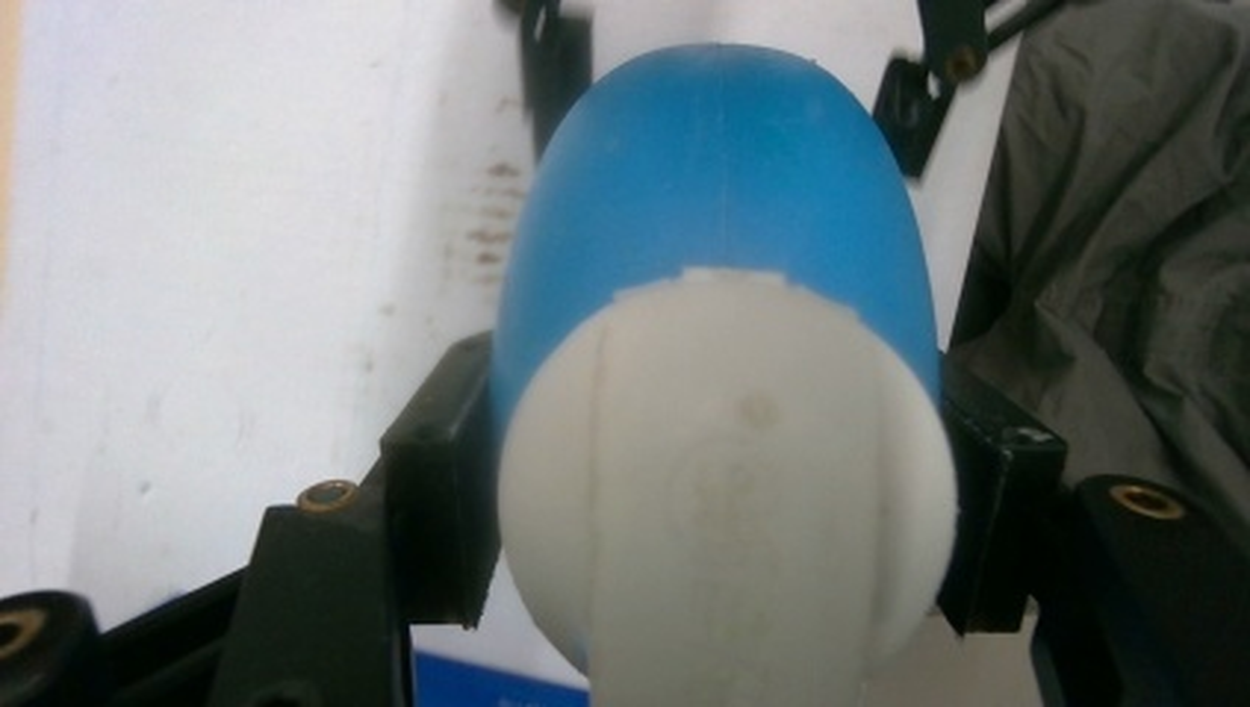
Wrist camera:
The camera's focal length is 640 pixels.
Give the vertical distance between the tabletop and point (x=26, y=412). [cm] Its height is 0.0 centimeters.
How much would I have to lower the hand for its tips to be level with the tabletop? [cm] I'd estimate 21.4 centimeters.
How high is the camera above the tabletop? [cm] It's 32.7 centimeters up.
